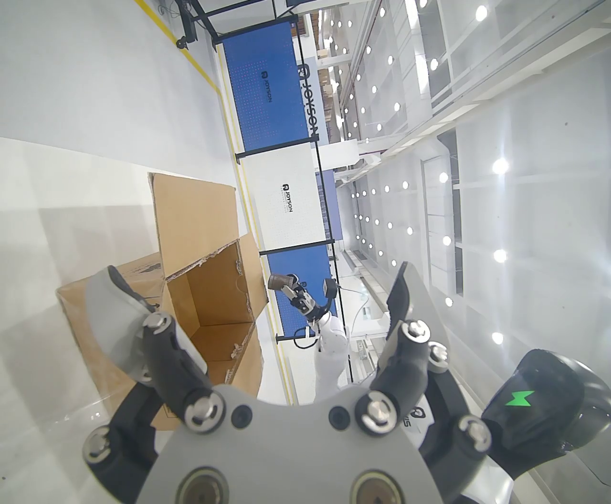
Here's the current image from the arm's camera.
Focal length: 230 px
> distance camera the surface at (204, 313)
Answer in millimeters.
562 mm
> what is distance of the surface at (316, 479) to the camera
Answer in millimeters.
49 mm
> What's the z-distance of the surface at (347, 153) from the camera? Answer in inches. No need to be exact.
218 in
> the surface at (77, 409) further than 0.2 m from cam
Yes
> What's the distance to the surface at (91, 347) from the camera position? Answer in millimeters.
278 mm
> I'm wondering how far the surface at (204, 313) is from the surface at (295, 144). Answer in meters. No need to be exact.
2.58 m
